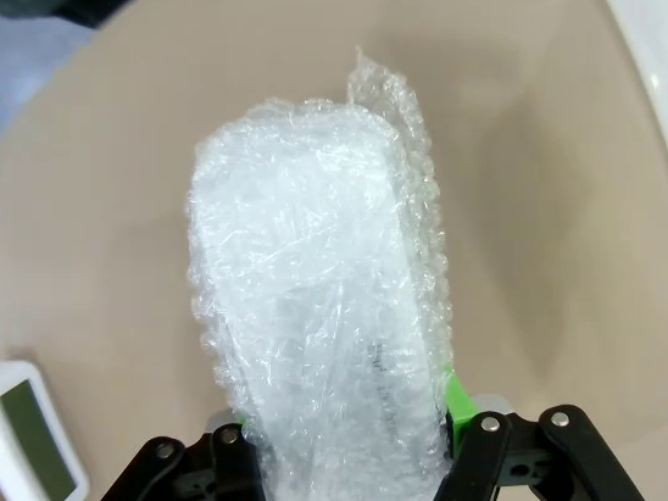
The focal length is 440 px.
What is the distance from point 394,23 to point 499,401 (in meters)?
0.19

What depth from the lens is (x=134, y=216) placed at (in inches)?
10.25

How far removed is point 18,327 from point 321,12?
0.33 m

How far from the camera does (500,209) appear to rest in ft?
0.75

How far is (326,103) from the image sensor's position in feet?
0.75

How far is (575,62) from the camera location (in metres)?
0.20

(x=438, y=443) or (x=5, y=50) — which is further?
(x=5, y=50)

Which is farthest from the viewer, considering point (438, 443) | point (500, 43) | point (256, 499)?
point (500, 43)

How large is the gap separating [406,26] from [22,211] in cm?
29.4

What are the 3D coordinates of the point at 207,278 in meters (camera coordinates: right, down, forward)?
(-0.029, 0.007, 0.100)

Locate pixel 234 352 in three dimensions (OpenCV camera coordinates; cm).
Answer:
(-2.4, 2.5, 10.3)

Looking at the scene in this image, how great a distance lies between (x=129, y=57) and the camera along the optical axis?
0.24 meters

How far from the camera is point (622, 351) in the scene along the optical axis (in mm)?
232

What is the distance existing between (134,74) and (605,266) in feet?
1.00

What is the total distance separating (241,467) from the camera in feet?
0.30

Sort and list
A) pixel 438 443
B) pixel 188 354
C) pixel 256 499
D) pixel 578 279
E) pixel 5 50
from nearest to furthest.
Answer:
1. pixel 256 499
2. pixel 438 443
3. pixel 578 279
4. pixel 188 354
5. pixel 5 50

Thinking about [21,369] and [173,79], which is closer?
[173,79]

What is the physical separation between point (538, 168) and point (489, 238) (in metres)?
0.05

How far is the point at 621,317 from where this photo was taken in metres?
0.23

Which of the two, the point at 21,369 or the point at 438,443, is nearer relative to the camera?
the point at 438,443

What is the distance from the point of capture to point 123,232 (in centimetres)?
26.4

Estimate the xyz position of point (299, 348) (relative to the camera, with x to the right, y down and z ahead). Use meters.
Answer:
(-0.008, 0.023, 0.101)

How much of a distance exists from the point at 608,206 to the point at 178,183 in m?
0.25
